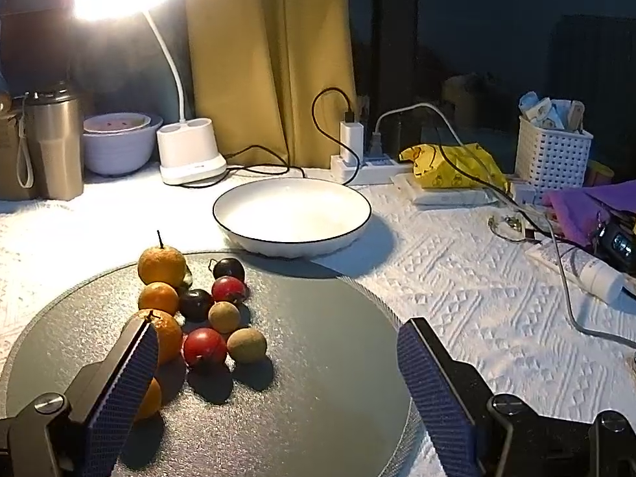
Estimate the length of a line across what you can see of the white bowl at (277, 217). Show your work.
True size: about 17.3 cm
Edge pixels: (214, 217), (369, 217)
Apparent size = 369 - 214 = 155 px
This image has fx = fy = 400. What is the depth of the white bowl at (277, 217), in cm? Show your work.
Distance = focal length * true size / apparent size = 400 * 17.3 / 155 = 44.6 cm
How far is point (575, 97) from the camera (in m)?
0.613
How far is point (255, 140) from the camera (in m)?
0.663
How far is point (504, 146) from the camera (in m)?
0.667
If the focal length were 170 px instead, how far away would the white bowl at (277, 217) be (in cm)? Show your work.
Distance = focal length * true size / apparent size = 170 * 17.3 / 155 = 19.0 cm
